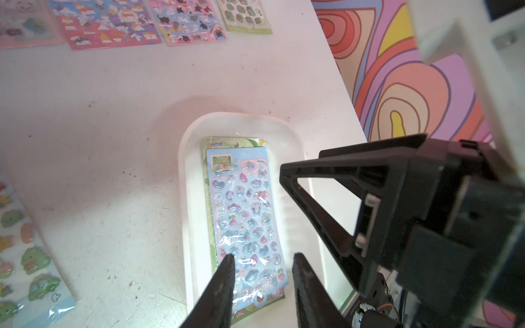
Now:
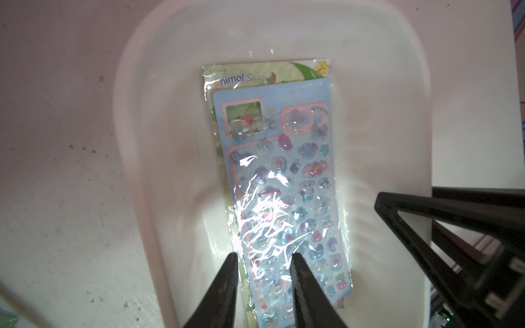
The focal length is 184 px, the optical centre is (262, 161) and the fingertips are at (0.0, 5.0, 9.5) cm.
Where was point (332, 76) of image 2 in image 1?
[267, 146]
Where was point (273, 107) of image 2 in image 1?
[237, 159]
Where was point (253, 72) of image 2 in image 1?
[227, 141]
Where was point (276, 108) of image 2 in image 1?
[238, 159]
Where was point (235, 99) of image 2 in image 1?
[217, 154]
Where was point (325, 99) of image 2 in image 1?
[264, 157]
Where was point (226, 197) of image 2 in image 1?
[206, 208]
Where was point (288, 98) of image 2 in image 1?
[245, 155]
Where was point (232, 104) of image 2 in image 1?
[215, 156]
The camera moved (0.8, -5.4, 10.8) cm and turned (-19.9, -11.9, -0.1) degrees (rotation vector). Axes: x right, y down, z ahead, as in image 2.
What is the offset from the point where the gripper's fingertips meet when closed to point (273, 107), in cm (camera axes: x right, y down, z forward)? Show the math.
Same point in image 1: (237, 159)
Lens distortion: small, but non-square pixels can throw off triangulation
Depth by eye ≈ 13.7 cm
Right of the camera ≈ 0.8 cm
Down from the camera ≈ -3.8 cm
From the fingertips = (right, down, depth) - fingertips = (0.8, -3.8, 13.7) - (0.0, 5.0, 9.5) = (0.8, -8.8, 4.2) cm
Is that point where the fingertips would close? no
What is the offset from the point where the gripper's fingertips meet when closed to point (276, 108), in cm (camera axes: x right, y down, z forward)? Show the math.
Same point in image 1: (238, 159)
Lens distortion: small, but non-square pixels can throw off triangulation
Depth by eye ≈ 13.7 cm
Right of the camera ≈ 1.0 cm
Down from the camera ≈ -3.7 cm
From the fingertips = (right, down, depth) - fingertips = (1.0, -3.7, 13.7) - (0.0, 5.0, 9.5) = (1.0, -8.7, 4.2) cm
Is that point where the fingertips would close? no
